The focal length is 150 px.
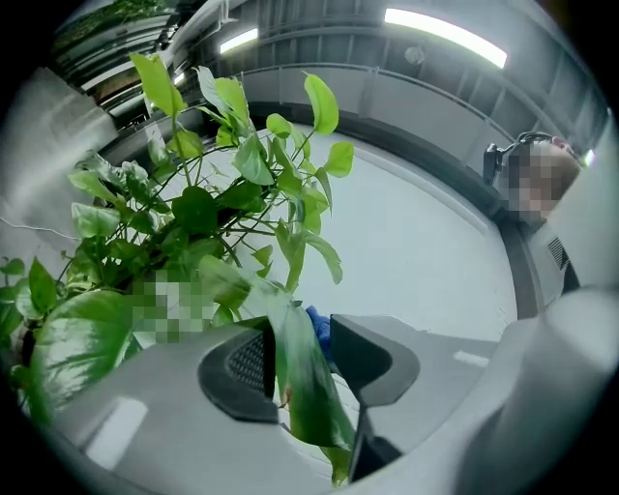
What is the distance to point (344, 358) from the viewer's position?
0.090 meters

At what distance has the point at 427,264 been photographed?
71.0 centimetres

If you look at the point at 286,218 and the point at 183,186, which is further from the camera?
the point at 183,186

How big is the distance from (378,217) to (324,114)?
2.412 ft

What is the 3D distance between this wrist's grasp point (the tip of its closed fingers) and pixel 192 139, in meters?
0.464

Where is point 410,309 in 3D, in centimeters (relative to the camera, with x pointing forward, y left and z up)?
(56.6, -46.6, -30.7)

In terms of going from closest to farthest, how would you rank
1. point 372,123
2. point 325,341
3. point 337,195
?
point 325,341 → point 337,195 → point 372,123

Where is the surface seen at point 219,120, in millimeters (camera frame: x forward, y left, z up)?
(263, 225, 307)

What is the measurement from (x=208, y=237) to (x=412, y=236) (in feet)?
3.371

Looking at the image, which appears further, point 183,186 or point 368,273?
point 183,186

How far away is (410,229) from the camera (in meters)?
0.850

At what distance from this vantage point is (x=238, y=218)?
39.3cm

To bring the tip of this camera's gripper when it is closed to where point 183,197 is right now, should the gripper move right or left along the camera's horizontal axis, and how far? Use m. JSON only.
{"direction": "left", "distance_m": 0.268}

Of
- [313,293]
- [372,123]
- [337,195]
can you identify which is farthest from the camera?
[372,123]

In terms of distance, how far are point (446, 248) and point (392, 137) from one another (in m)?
1.653

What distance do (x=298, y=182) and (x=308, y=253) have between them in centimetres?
43.4

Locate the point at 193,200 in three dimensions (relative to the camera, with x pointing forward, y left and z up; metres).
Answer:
(0.255, 0.244, 0.091)

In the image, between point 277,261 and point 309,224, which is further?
point 277,261

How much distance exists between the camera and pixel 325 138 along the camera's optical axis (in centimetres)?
166.4

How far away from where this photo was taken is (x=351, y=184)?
1.067 meters

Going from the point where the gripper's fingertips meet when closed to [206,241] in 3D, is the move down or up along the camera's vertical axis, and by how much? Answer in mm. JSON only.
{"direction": "up", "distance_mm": 59}

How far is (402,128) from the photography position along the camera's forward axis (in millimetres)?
1185

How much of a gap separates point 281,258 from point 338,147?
477mm

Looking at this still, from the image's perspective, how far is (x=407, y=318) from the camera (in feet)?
1.787

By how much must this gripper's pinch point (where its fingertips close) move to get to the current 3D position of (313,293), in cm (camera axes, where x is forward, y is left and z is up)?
(48.0, -0.9, -15.4)

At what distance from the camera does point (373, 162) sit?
1338 mm

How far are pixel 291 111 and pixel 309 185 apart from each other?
253.6 centimetres
